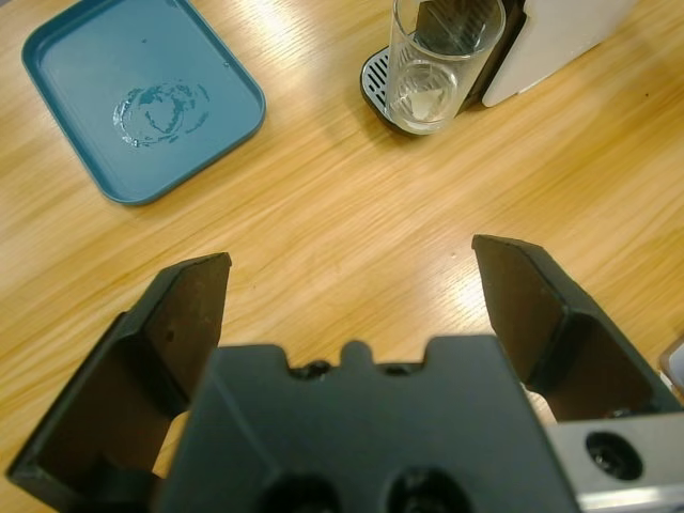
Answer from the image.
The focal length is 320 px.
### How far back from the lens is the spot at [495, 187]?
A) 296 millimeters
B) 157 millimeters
A

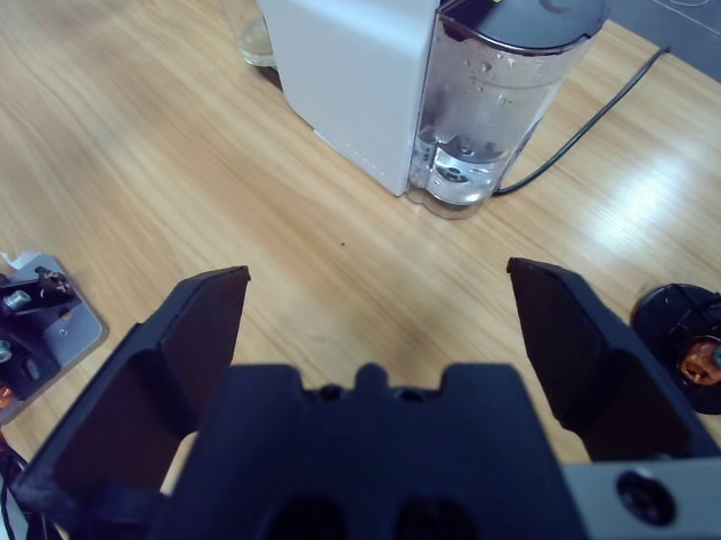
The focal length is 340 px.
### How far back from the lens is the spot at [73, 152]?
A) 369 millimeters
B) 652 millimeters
A

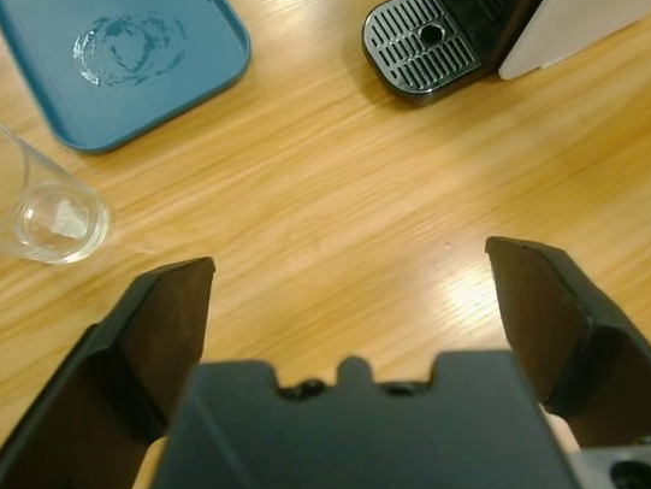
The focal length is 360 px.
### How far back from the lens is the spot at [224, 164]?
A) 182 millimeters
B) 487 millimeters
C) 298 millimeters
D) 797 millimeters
C

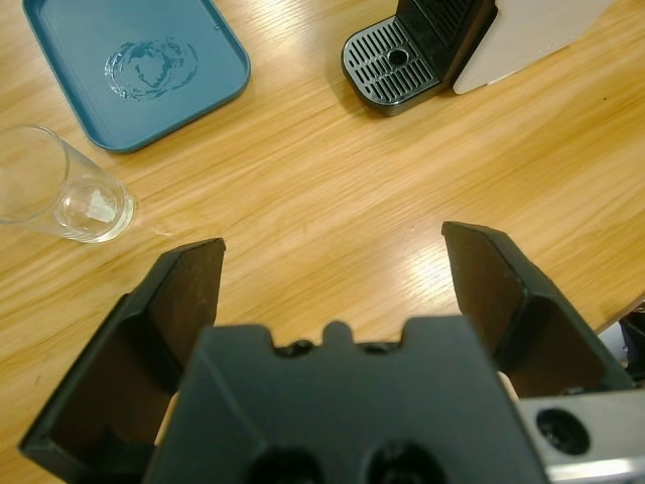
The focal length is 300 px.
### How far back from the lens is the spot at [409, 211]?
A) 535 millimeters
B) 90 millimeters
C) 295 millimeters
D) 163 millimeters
C

